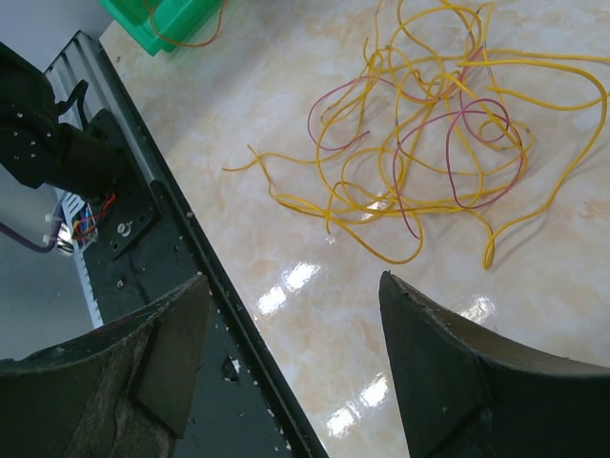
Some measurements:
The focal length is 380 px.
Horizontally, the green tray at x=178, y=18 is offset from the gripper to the left.
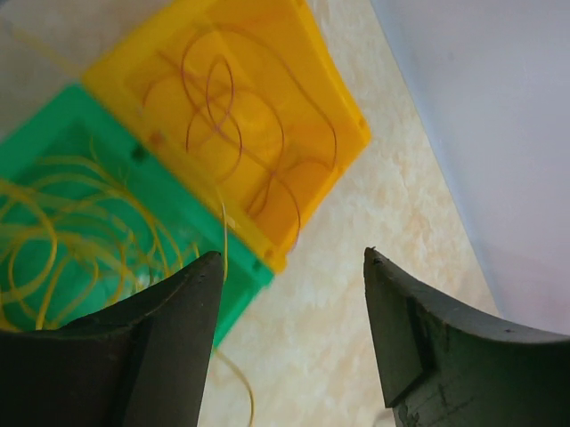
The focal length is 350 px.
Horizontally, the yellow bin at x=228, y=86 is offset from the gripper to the left.
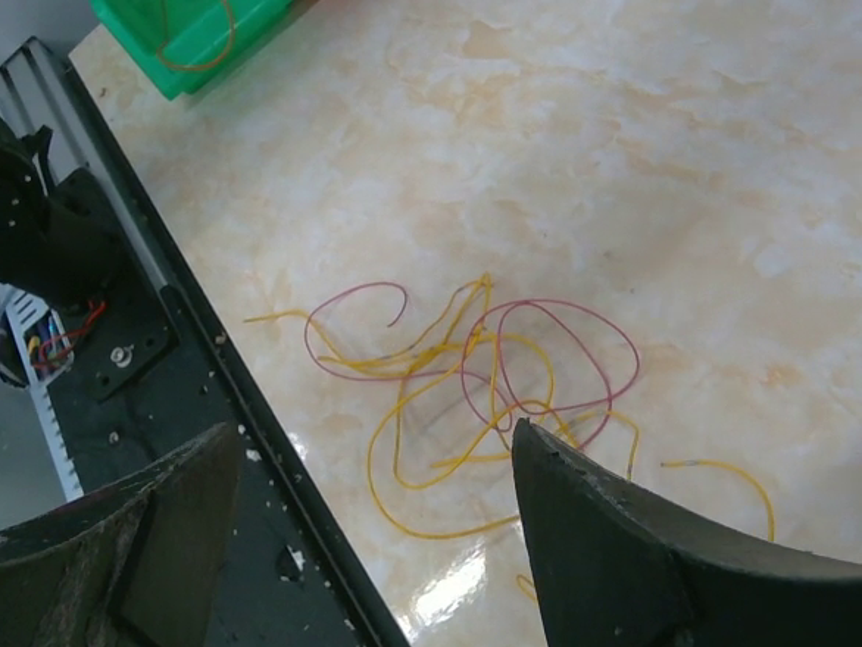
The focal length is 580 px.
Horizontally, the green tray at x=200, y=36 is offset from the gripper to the left.
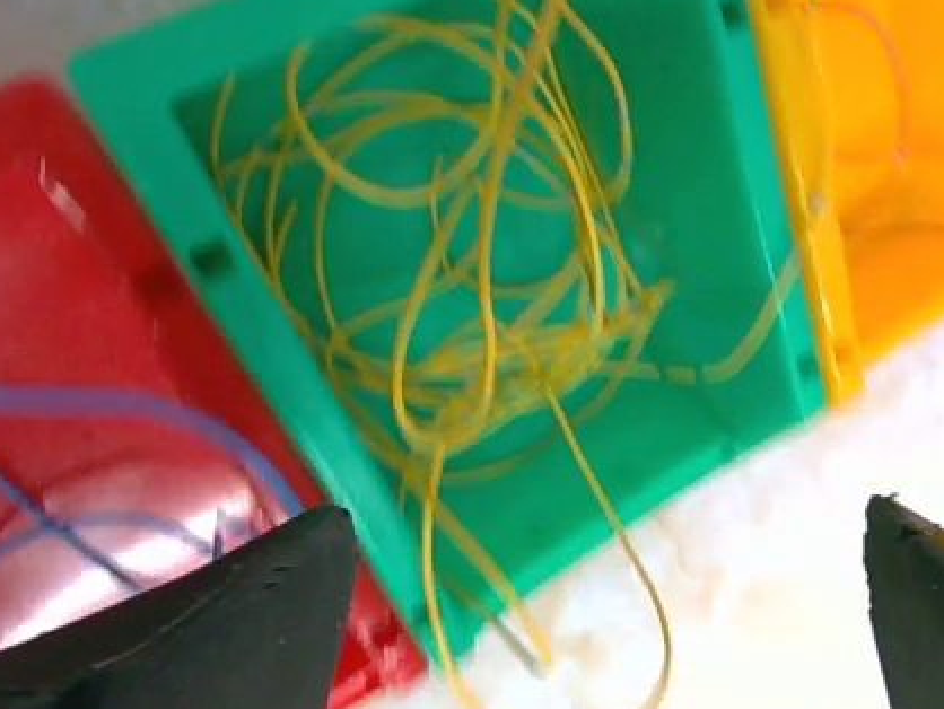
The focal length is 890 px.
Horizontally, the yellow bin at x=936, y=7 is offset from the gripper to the right.
